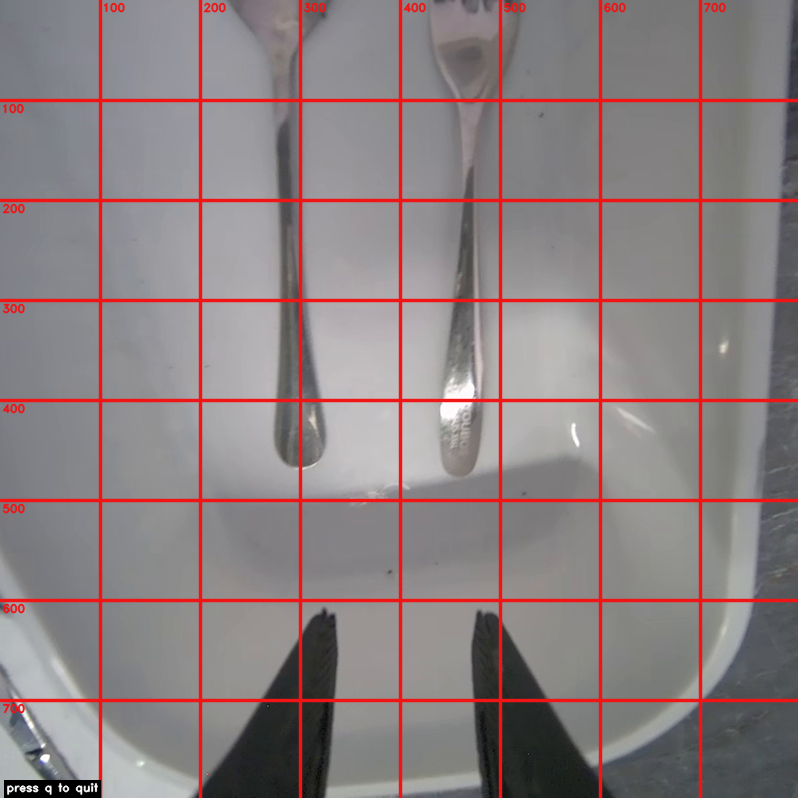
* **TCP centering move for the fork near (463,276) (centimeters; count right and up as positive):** (2.1, 5.3)
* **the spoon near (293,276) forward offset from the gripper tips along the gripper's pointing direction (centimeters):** 7.8
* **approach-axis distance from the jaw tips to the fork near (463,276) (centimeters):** 7.7
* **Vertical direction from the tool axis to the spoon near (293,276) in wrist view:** up
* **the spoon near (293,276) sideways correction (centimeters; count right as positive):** -3.2
